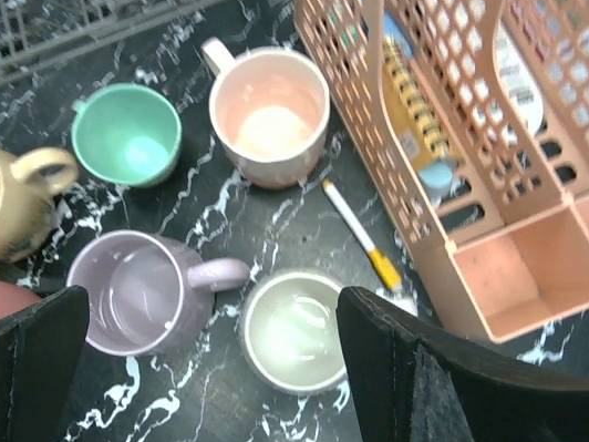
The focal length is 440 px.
In a left-to-right mirrored copy of this picture, which half holds the lilac mug: right or left?
=> Right
If someone wants to set a spoon beside the lilac mug on the same side as the gripper, which side, right or left, in the camera's view should they use?
=> Right
